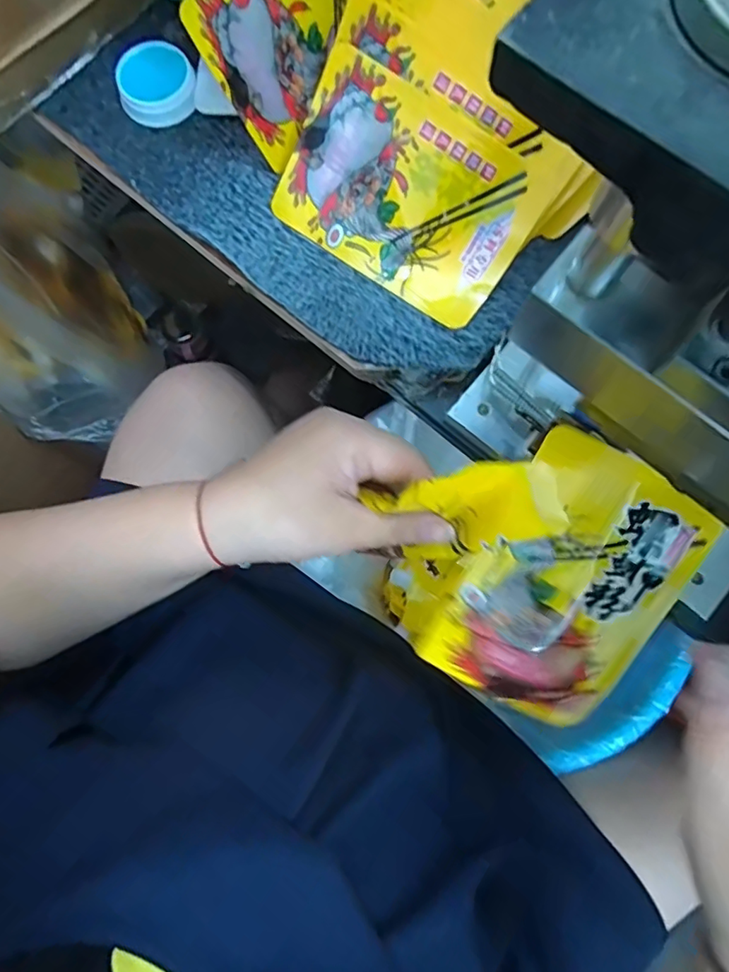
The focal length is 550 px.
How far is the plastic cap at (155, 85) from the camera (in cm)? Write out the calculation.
Edge pixels: (155, 40), (155, 129)
Actual span ≈ 6.8 cm
Span in pixels = 129 - 40 = 89 px
Depth = focal length × actual span / span in pixels = 550 × 6.8 / 89 = 42.0 cm
